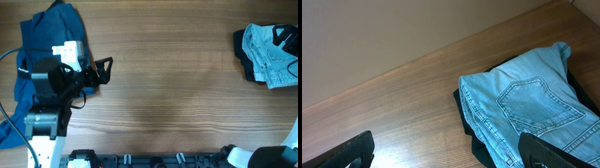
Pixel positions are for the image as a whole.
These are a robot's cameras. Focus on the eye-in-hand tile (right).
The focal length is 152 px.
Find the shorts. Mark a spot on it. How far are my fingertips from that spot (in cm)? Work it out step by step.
Where the fingertips would meet: at (449, 139), depth ≈ 9.5 cm
Shorts: at (525, 99), depth ≈ 32.7 cm
Ahead = object depth - fingertip depth = 32.7 - 9.5 = 23.2 cm
Right of the fingertips ≈ 16.6 cm
Down from the fingertips ≈ 0.1 cm
Straight-line distance = √(ahead² + right² + down²) = √(23.2² + 16.6² + 0.1²) = 28.5 cm
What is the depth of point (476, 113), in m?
0.305
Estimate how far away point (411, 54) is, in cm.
54.4
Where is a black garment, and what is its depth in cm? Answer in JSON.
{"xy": [481, 145], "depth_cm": 31.8}
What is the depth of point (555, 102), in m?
0.298
